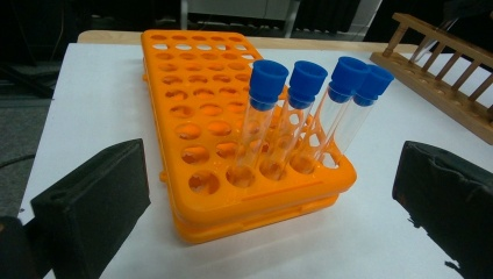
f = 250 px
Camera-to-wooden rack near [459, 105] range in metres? 0.376 m.
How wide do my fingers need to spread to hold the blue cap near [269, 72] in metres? 0.014 m.
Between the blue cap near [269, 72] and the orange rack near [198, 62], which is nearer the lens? The blue cap.
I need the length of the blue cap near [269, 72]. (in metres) 0.022 m.
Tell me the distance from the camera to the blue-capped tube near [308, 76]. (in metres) 0.113 m.
